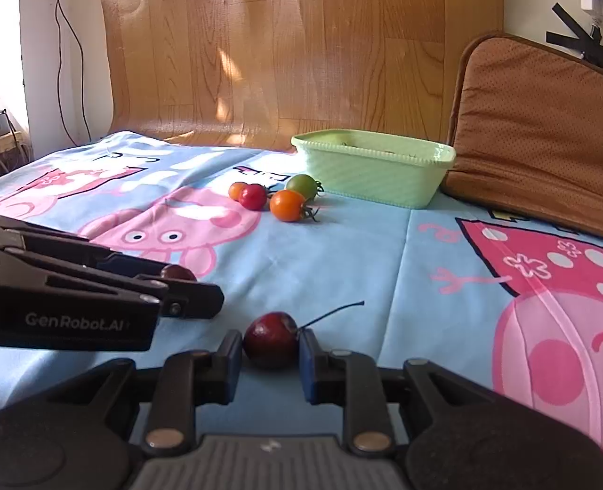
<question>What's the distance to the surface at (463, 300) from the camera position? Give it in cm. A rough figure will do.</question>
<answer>20 centimeters</answer>
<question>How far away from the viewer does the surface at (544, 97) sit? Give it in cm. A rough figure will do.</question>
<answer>38 centimeters</answer>
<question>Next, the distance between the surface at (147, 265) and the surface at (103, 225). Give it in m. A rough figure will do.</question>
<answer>0.14 meters</answer>
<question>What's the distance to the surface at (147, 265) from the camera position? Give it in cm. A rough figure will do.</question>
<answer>18 centimeters</answer>
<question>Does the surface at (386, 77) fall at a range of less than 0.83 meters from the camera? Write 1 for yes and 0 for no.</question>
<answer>1</answer>
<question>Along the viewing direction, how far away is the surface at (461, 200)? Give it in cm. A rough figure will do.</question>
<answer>37 centimeters</answer>
